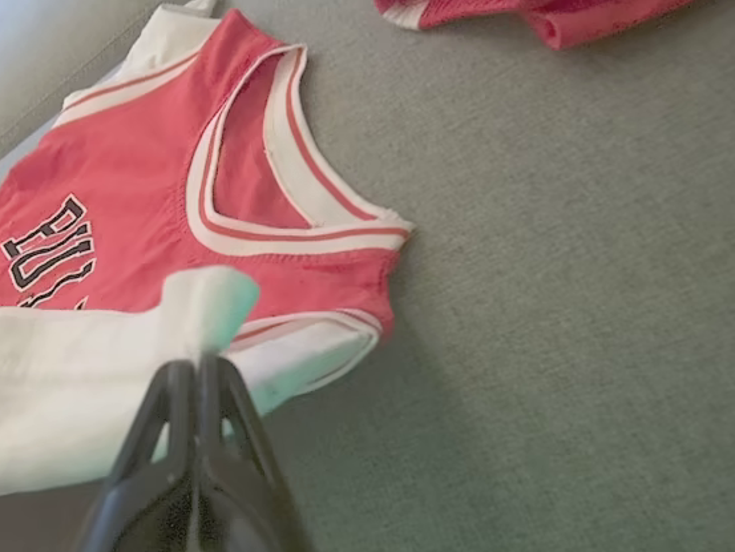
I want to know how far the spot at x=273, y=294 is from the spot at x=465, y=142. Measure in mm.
That's roughly 94 millimeters.
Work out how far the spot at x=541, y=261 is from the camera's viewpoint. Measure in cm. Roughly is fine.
The spot at x=541, y=261 sits about 24 centimeters away.
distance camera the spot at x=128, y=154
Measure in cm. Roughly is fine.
About 36 centimeters.
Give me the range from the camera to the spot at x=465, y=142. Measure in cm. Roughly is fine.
27 centimeters, roughly.
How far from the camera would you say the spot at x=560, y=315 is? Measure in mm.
About 225 millimeters.
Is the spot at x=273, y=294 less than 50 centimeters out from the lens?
Yes.
